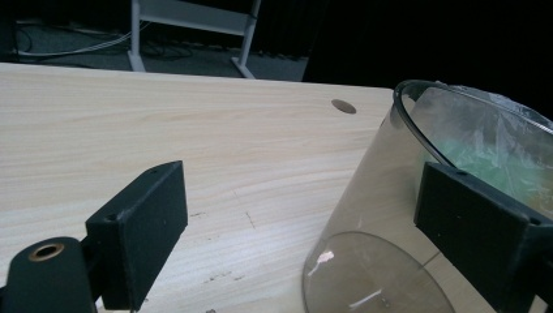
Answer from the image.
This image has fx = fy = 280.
| which nearer the point at (436,205) or the point at (281,179) | the point at (436,205) |
| depth reading for the point at (127,164) | 26.3 cm |
| estimated depth of the point at (16,119) | 26.4 cm |
